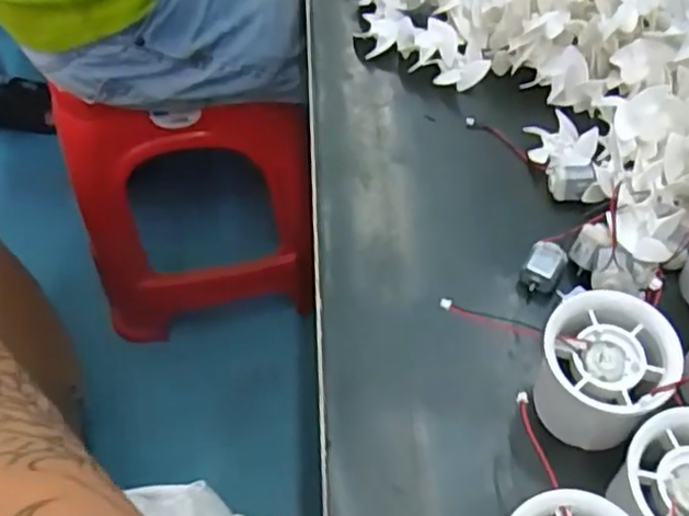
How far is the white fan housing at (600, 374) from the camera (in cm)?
32.3
